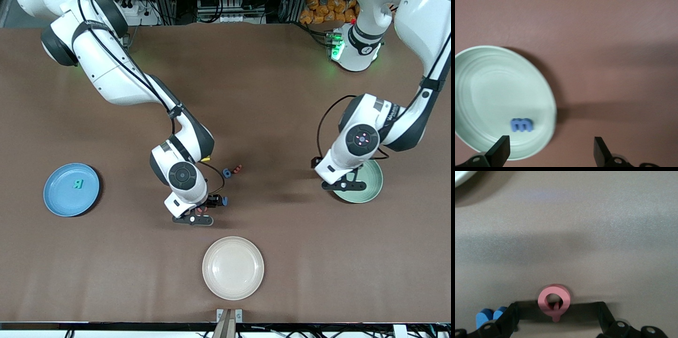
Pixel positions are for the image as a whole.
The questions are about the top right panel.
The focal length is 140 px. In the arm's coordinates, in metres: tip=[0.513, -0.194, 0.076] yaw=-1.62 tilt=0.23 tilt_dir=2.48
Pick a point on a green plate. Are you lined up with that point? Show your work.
Green plate: pixel (479, 92)
Spot straight below the gripper: (561, 113)
Gap right in the image ≈ -0.145 m
Gap up in the image ≈ 0.035 m
Image right, in the arm's axes = (cos(yaw), sin(yaw)) = (cos(-1.62), sin(-1.62)) = (-0.049, -0.999)
Image up, in the arm's axes = (-sin(yaw), cos(yaw)) = (0.999, -0.049)
Move = gap right × image right + gap up × image up = -0.145 × (-0.049, -0.999) + 0.035 × (0.999, -0.049) = (0.042, 0.143) m
Goal = tip + move = (0.513, -0.194) + (0.042, 0.143) = (0.555, -0.051) m
Distance to move = √(0.042² + 0.143²) = 0.149 m
Lined up (within 0.02 m)? 0.149 ≥ 0.02, so no
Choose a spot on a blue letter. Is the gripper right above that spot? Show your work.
Blue letter: pixel (522, 125)
Spot straight below the gripper: (561, 113)
Gap right in the image ≈ -0.068 m
Gap up in the image ≈ -0.020 m
Image right, in the arm's axes = (cos(yaw), sin(yaw)) = (cos(-1.62), sin(-1.62)) = (-0.049, -0.999)
Image up, in the arm's axes = (-sin(yaw), cos(yaw)) = (0.999, -0.049)
Move = gap right × image right + gap up × image up = -0.068 × (-0.049, -0.999) + (-0.020) × (0.999, -0.049) = (-0.017, 0.069) m
Goal = tip + move = (0.513, -0.194) + (-0.017, 0.069) = (0.496, -0.125) m
Distance to move = √((-0.017)² + 0.069²) = 0.071 m
Lined up (within 0.02 m)? 0.071 ≥ 0.02, so no
